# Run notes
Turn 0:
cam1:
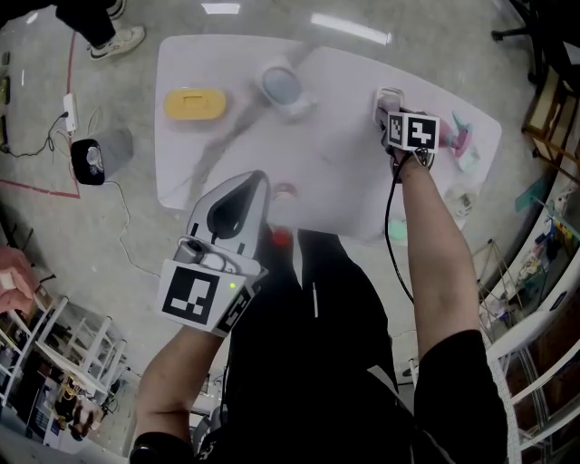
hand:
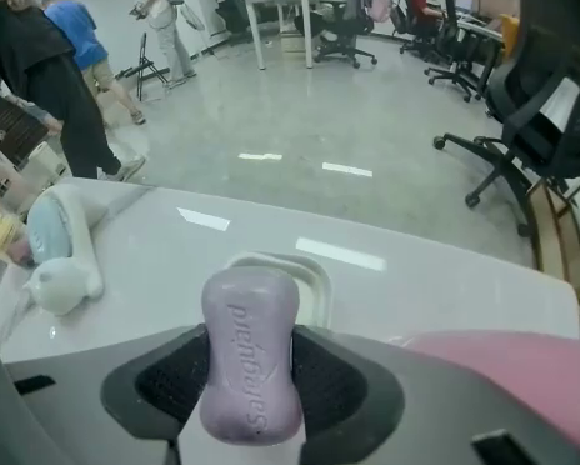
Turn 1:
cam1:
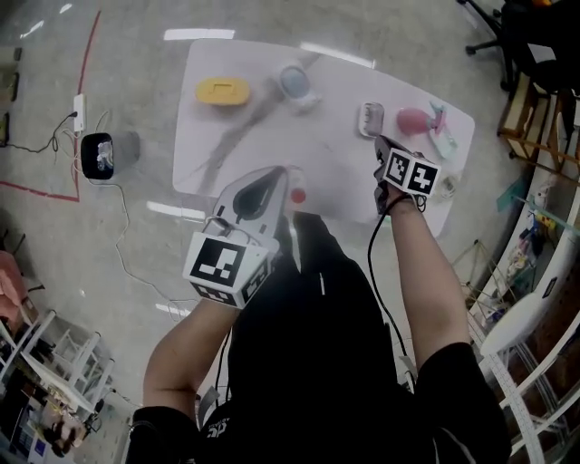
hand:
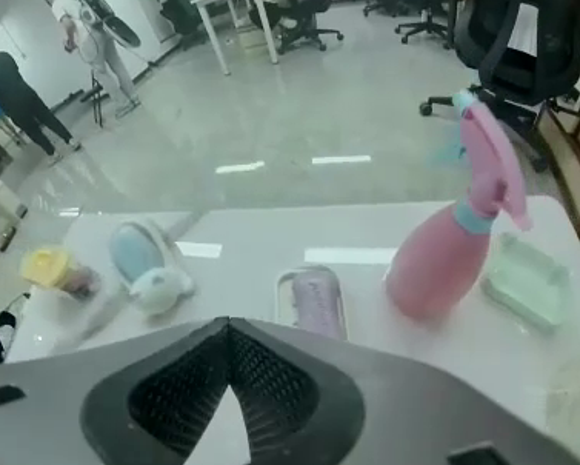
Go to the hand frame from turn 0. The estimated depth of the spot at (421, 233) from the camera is 574 mm.
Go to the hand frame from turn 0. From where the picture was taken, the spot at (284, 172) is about 777 mm away.
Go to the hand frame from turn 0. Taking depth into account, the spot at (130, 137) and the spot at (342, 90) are 2028 mm apart.
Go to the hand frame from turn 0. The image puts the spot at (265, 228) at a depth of 134 mm.
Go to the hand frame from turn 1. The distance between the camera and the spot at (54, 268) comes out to 244 mm.
